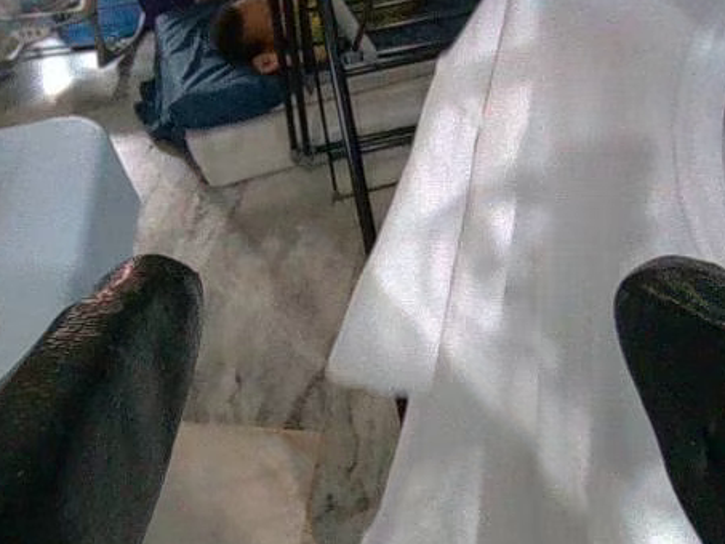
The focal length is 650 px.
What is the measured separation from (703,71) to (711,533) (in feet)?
0.735

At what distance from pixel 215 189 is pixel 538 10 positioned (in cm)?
116.9

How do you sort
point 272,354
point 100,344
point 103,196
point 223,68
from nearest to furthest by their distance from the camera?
point 100,344
point 103,196
point 272,354
point 223,68

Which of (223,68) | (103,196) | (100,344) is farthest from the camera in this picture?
(223,68)

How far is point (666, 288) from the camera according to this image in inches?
3.54

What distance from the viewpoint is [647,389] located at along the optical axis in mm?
94

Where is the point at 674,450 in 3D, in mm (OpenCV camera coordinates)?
(41, 23, 86)

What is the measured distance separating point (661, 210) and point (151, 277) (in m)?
0.230

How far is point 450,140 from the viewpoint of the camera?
1.160 ft

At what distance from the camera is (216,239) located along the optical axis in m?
1.292

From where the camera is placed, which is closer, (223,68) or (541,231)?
(541,231)

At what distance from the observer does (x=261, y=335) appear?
1.096 m

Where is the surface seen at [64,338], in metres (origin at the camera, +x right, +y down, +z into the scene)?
(-0.033, 0.007, 0.073)

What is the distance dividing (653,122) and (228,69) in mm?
1204

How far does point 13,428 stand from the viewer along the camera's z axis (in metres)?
0.062

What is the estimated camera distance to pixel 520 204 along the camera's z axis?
1.062 ft

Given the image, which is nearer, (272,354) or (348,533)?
(348,533)

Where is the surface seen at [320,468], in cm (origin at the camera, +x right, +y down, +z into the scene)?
(-5.6, 27.0, 91.6)

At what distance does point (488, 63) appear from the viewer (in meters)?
0.339

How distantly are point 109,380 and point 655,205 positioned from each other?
24.6 centimetres

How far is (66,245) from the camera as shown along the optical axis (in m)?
0.235

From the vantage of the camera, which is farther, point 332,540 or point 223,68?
point 223,68
